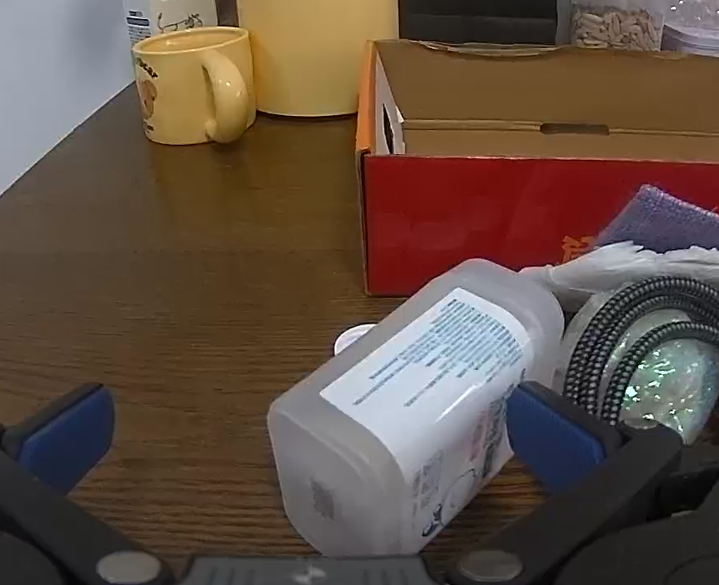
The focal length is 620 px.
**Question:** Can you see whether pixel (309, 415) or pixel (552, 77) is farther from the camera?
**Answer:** pixel (552, 77)

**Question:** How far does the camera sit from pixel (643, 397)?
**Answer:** about 17.5 centimeters

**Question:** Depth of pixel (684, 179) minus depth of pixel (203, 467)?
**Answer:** about 3.4 centimeters

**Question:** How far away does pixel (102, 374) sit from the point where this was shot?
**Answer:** about 24.5 centimeters

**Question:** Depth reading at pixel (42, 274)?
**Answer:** about 31.1 centimeters

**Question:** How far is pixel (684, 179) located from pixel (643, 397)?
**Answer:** about 11.7 centimeters

